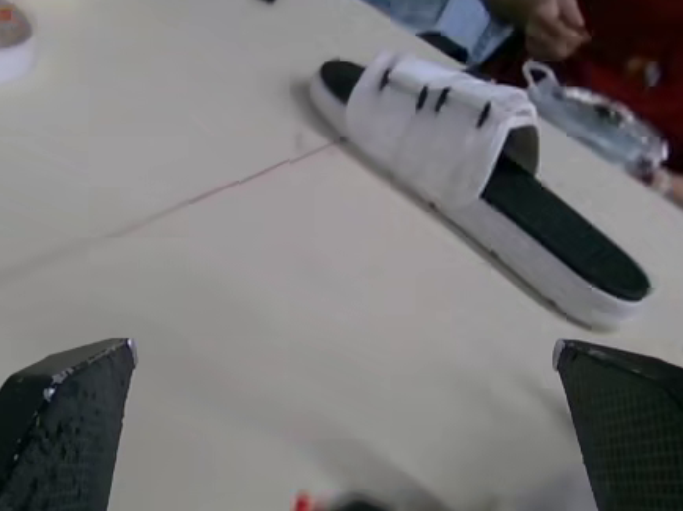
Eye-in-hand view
If you counted objects on each side of the photo's vertical midline, which side's count, right or left, would leave out the black footbed?
Left
Would turning the camera right swing it toward or away from the black footbed?
Toward
